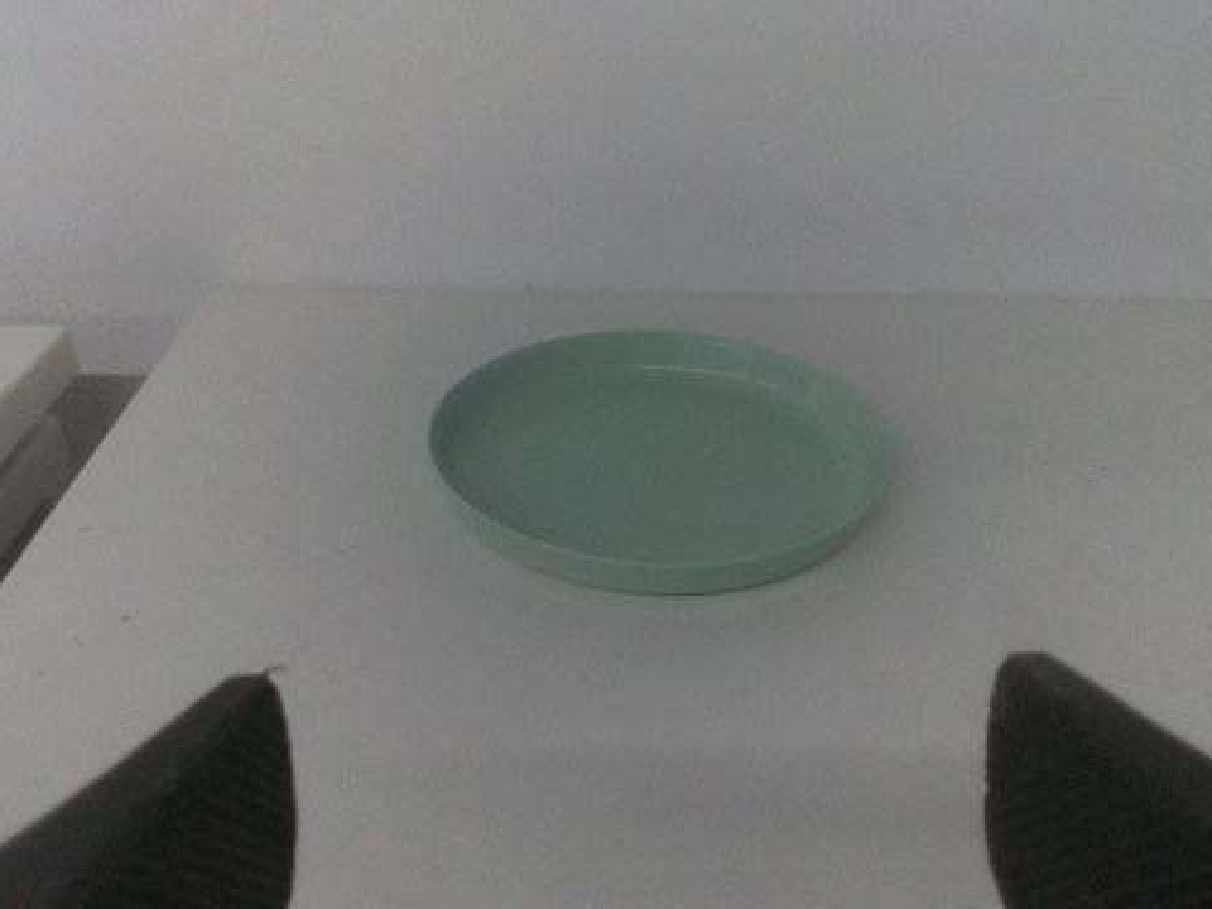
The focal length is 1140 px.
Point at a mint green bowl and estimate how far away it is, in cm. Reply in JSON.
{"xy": [667, 463], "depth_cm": 47.7}
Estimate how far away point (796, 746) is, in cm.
34.3
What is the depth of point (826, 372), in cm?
51.0
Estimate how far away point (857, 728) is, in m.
0.351
